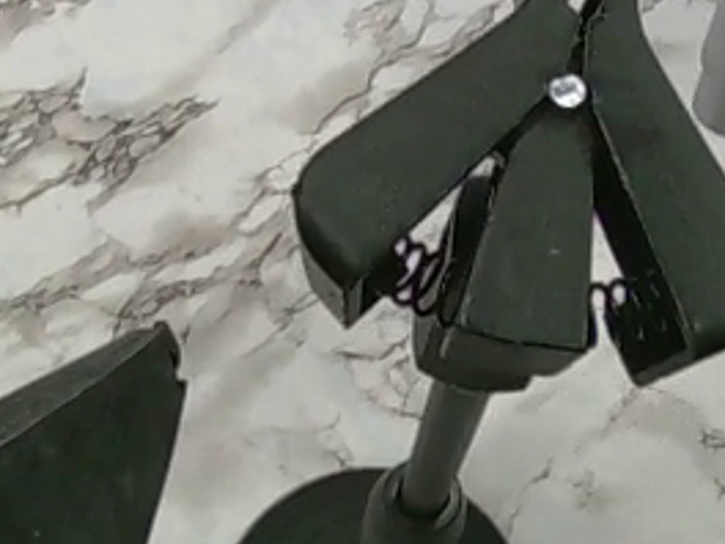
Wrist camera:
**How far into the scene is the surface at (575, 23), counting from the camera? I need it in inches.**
4.5 inches.

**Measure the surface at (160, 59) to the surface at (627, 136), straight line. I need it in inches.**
16.4 inches.

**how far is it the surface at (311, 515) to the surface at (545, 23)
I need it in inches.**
12.0 inches.

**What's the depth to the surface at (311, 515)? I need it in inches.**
15.5 inches.

